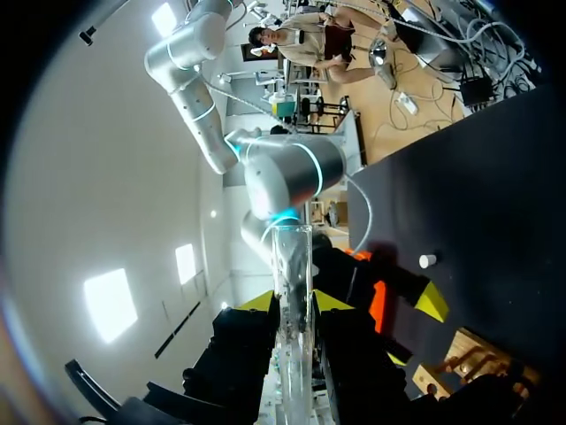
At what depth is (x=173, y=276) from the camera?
2376mm

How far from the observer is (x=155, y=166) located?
6.563 feet

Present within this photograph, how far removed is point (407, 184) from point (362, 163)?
176.1cm

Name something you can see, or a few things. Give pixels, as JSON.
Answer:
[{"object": "tube", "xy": [292, 266]}]

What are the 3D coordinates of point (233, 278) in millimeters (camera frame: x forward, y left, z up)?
(5252, 1780, -1691)

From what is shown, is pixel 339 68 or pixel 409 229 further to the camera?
pixel 339 68

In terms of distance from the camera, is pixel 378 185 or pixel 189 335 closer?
pixel 378 185

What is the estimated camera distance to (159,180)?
214.6cm

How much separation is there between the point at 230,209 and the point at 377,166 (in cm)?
509.8

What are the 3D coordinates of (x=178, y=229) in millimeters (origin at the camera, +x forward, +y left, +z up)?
(2699, 1893, -130)

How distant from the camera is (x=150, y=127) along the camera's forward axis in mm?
1745

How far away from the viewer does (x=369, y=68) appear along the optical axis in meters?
1.041

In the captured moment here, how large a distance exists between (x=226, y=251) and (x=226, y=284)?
93.5 cm

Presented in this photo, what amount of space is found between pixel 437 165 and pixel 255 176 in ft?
0.969

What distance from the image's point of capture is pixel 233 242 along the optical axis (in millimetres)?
5092

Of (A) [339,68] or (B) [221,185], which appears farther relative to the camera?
(B) [221,185]

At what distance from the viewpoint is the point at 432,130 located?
2.869ft

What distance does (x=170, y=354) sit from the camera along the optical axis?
1677 millimetres
